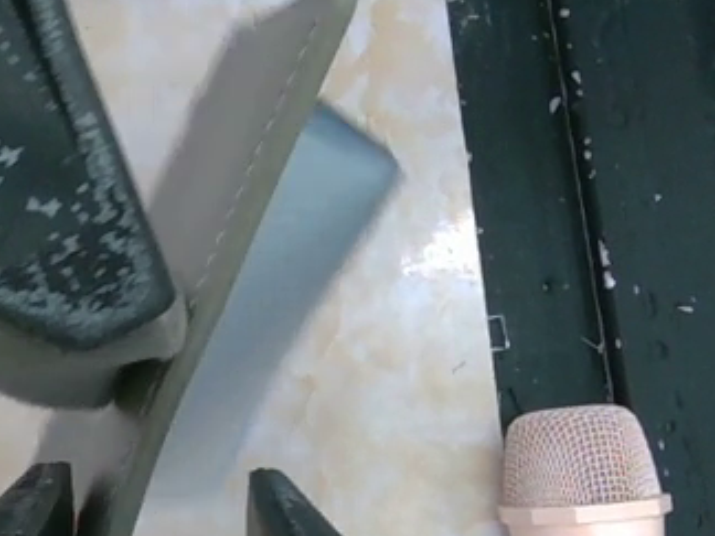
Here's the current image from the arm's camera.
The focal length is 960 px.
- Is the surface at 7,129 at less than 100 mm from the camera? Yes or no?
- yes
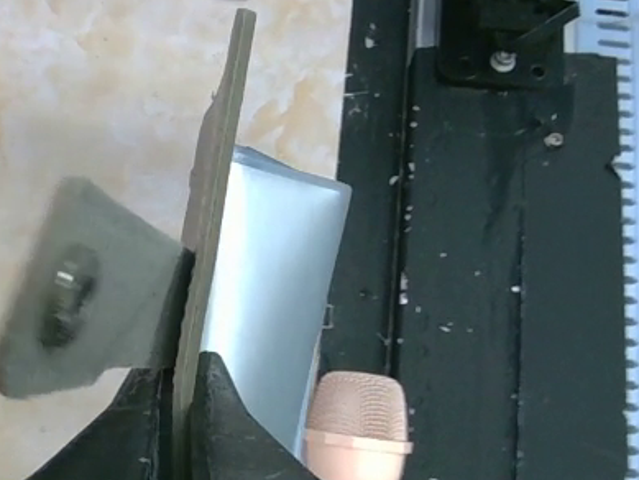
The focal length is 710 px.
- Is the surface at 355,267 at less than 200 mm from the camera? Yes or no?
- no
